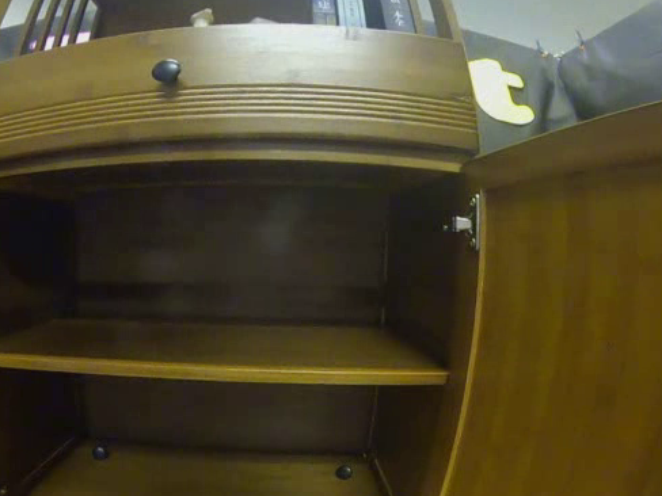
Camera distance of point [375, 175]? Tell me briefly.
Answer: Relative to the camera, point [375, 175] sits at a depth of 19.9 inches.
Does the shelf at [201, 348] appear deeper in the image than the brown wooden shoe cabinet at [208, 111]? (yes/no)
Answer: Yes.
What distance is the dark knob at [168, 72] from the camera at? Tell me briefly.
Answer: The dark knob at [168, 72] appears at a camera distance of 13.7 inches.
